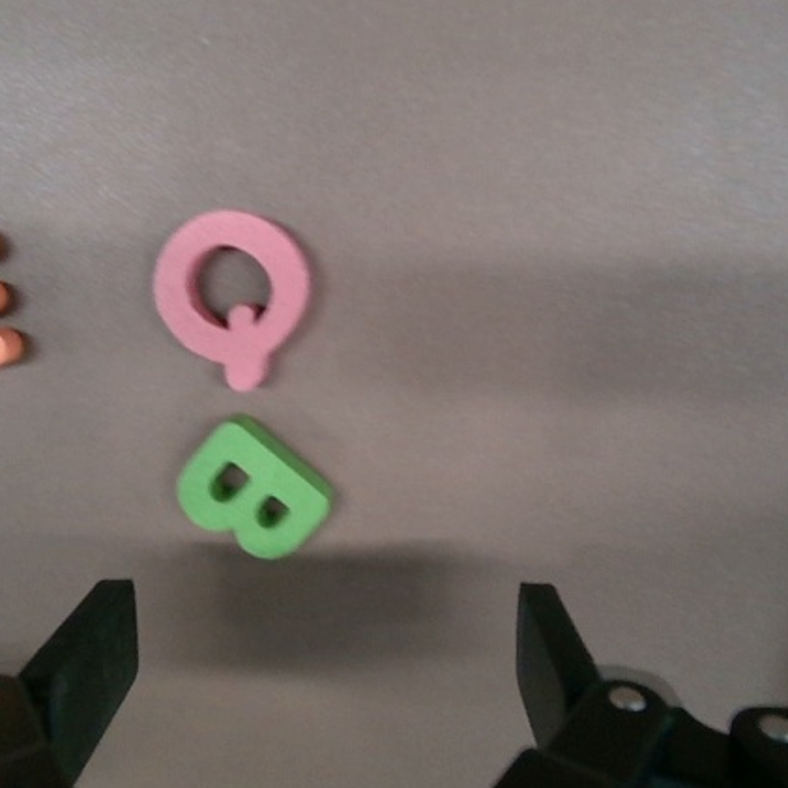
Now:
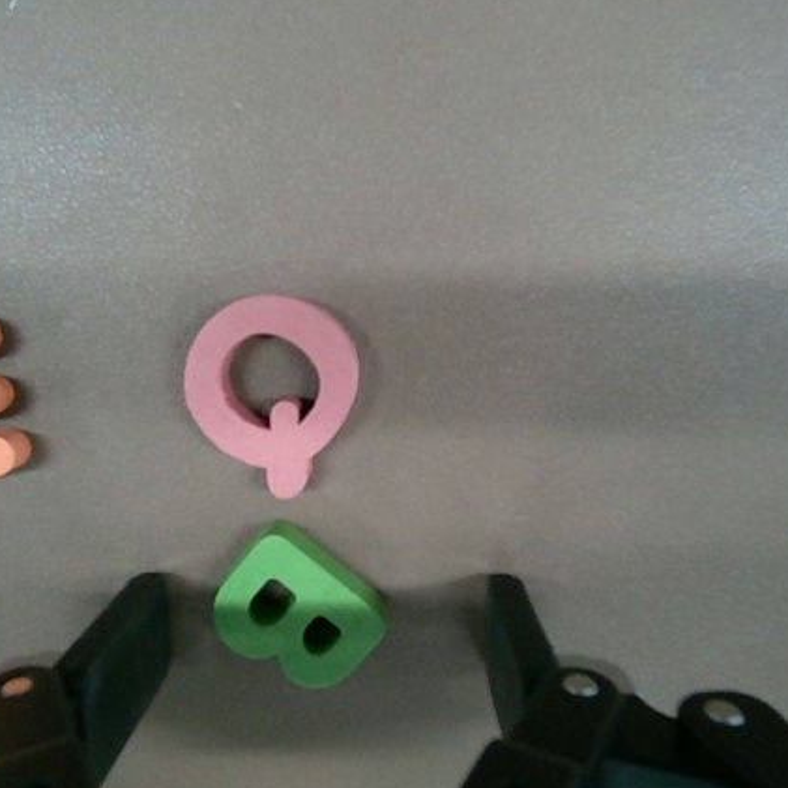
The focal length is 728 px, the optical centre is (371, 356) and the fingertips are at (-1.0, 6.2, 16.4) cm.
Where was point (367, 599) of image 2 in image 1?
[312, 482]
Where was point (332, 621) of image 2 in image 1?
[281, 500]
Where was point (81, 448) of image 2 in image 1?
[65, 345]
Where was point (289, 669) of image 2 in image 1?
[243, 540]
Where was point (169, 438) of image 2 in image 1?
[141, 338]
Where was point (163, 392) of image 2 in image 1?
[137, 297]
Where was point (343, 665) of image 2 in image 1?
[290, 538]
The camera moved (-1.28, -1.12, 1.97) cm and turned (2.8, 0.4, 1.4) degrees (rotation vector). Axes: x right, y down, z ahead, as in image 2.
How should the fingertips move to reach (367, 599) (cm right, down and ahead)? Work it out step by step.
Same point in image 1: (312, 482)
Lens distortion: small
With the camera's turn undone = (312, 482) rotated by (-2.8, -0.4, -1.4) degrees = (310, 521)
Parallax in y = 521 − 599 = -78 px
Pixels from centre = 521 − 356 = 165 px
Depth = (focal length × move down − pixels from centre × move ahead) ÷ parallax = (728 × (-1.12) − 165 × 1.97) ÷ (-78) = (-815.36 − 325.05) ÷ (-78) = -1140.41 ÷ (-78) = 14.6 cm
Right of the camera = (x − centre x) × depth ÷ focal length = (367 − 371) × 14.6 ÷ 728 = -0.1 cm
Down from the camera = (y − centre y) × depth ÷ focal length = (599 − 356) × 14.6 ÷ 728 = 4.9 cm
Offset = (right, down, depth) − fingertips = (-0.1, 4.9, 14.6) − (-1.0, 6.2, 16.4) = (0.9, -1.3, -1.8) cm
Between the fingers? maybe
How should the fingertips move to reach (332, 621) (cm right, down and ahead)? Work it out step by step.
Same point in image 1: (281, 500)
Lens distortion: small
With the camera's turn undone = (281, 500) rotated by (-2.8, -0.4, -1.4) degrees = (279, 540)
Parallax in y = 540 − 621 = -81 px
Pixels from centre = 540 − 356 = 184 px
Depth = (focal length × move down − pixels from centre × move ahead) ÷ parallax = (728 × (-1.12) − 184 × 1.97) ÷ (-81) = (-815.36 − 362.48) ÷ (-81) = -1177.84 ÷ (-81) = 14.5 cm
Right of the camera = (x − centre x) × depth ÷ focal length = (332 − 371) × 14.5 ÷ 728 = -0.8 cm
Down from the camera = (y − centre y) × depth ÷ focal length = (621 − 356) × 14.5 ÷ 728 = 5.3 cm
Offset = (right, down, depth) − fingertips = (-0.8, 5.3, 14.5) − (-1.0, 6.2, 16.4) = (0.2, -0.9, -1.9) cm
Between the fingers? maybe
